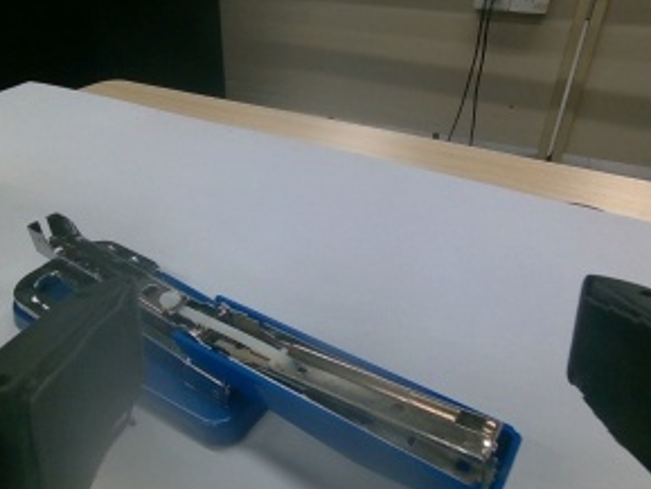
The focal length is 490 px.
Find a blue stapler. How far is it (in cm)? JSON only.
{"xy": [235, 368], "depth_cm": 16.1}
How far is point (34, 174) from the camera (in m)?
0.35
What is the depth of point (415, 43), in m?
1.32
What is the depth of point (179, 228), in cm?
28.3
